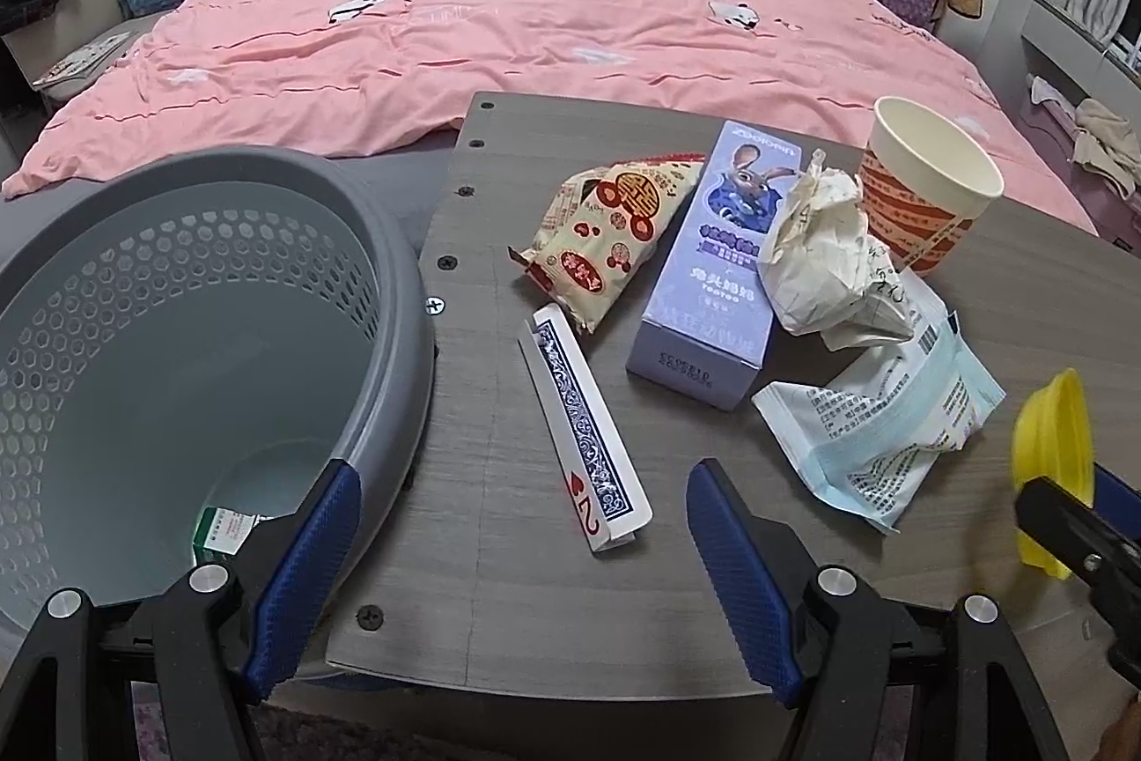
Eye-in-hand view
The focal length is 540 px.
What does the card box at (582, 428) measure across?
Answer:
About 2.1 centimetres.
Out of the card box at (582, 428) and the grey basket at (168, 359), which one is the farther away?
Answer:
Probably the grey basket.
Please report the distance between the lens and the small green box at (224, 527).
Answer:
I'd say 34.7 centimetres.
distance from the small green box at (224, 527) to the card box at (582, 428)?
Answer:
Looks like 32.0 centimetres.
